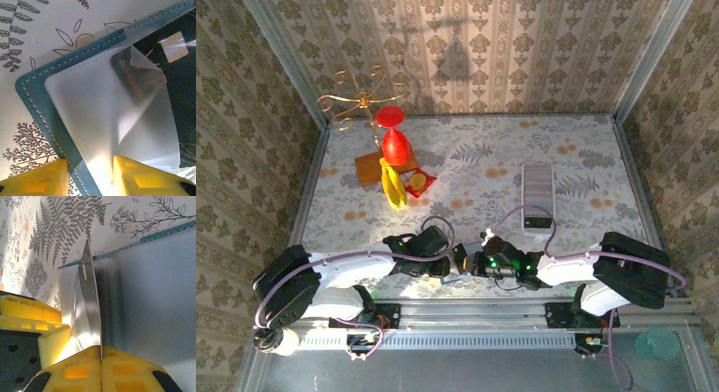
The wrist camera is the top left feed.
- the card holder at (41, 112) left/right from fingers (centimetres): 2.4 left
